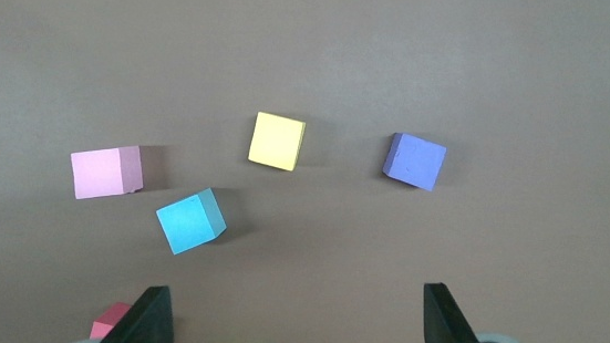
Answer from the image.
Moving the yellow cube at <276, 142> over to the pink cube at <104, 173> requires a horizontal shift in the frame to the left.
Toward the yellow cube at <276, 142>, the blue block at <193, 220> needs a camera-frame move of 4.1 in right, 3.9 in up and 0.0 in back.
